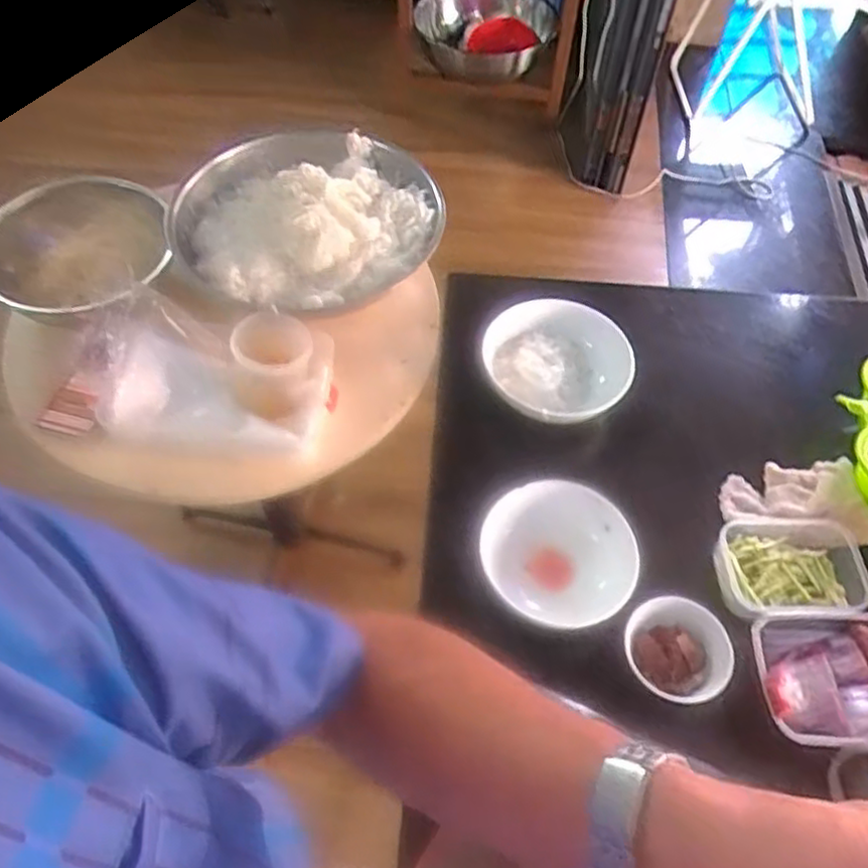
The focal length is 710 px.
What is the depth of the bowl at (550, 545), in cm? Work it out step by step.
Endpoints: (478, 554), (640, 554)
Actual size ≈ 18.0 cm
Size in pixels = 640 − 478 = 162 px
Distance = focal length × actual size / size in pixels = 710 × 18.0 / 162 = 78.9 cm
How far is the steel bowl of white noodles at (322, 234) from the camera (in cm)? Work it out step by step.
Endpoints: (167, 221), (446, 221)
Actual size ≈ 38.5 cm
Size in pixels = 446 − 167 = 279 px
Distance = focal length × actual size / size in pixels = 710 × 38.5 / 279 = 98.0 cm
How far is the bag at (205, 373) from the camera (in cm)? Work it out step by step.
Endpoints: (68, 368), (336, 399)
Actual size ≈ 33.0 cm
Size in pixels = √((336 − 68)² + (399 − 368)²) = 270 px
Distance = focal length × actual size / size in pixels = 710 × 33.0 / 270 = 86.8 cm
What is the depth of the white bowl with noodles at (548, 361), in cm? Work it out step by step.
Endpoints: (480, 360), (635, 360)
Actual size ≈ 20.6 cm
Size in pixels = 635 − 480 = 155 px
Distance = focal length × actual size / size in pixels = 710 × 20.6 / 155 = 94.4 cm
